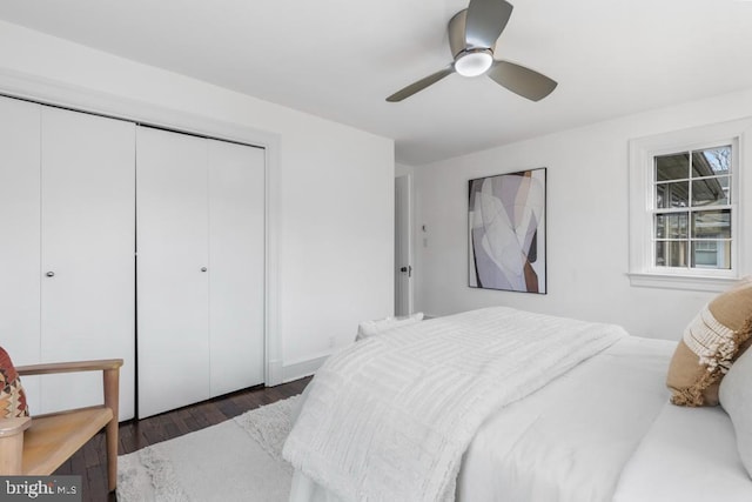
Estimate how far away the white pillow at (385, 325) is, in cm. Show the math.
Opposite edges: (356, 335), (423, 313)
Actual size ~ 41.4 cm
Size in the image = sqrt((423 - 356)**2 + (335 - 313)**2) = 71 px
Focal length ~ 350 px
Distance from the camera = focal length * actual size / size in the image = 350 * 41.4 / 71 = 204.1 cm
